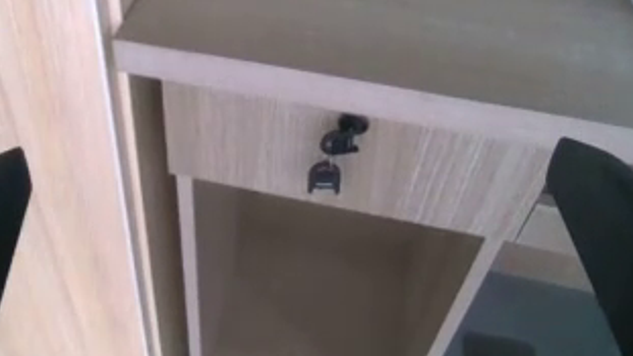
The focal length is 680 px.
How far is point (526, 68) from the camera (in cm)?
45.6
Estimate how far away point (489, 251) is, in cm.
57.8
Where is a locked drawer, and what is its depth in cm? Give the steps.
Pixel: (442, 180)
Edges: (168, 125), (536, 197)
Apparent size = √((536 − 168)² + (197 − 125)²) = 375 px
Real size ≈ 28.4 cm
Depth = focal length × real size ÷ apparent size = 680 × 28.4 ÷ 375 = 51.5 cm
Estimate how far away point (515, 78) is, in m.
0.450
